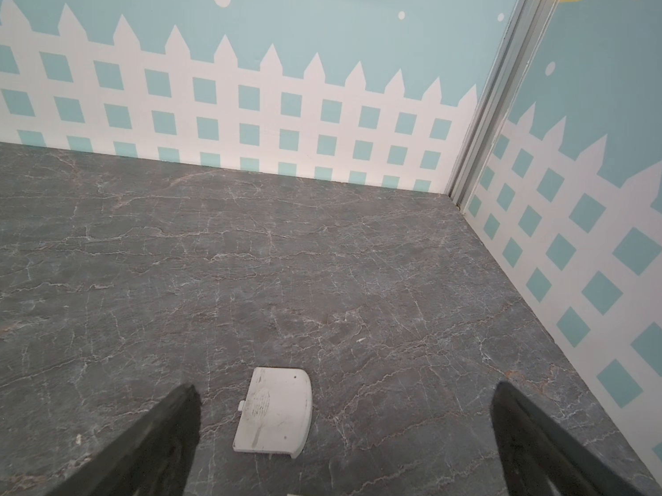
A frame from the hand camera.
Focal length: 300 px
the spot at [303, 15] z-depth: 376 millimeters
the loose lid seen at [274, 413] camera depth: 198 millimeters
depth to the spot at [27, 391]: 194 millimeters
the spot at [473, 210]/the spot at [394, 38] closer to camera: The spot at [394, 38]
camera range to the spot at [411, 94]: 436 millimeters
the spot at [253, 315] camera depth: 258 millimeters
